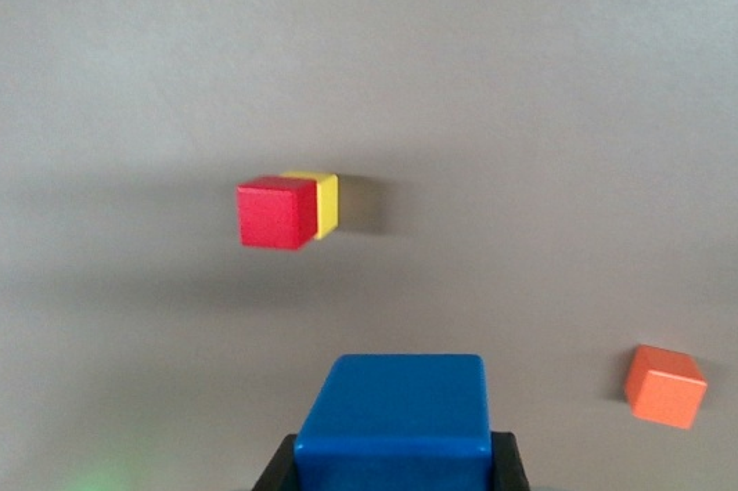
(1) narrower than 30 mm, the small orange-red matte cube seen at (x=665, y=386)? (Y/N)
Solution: N
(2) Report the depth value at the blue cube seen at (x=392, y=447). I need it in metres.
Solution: It's 0.129 m away.
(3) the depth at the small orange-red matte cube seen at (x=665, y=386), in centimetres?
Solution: Close to 46.1 cm.
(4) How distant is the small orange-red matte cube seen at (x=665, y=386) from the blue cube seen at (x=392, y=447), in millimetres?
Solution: Close to 397 mm.
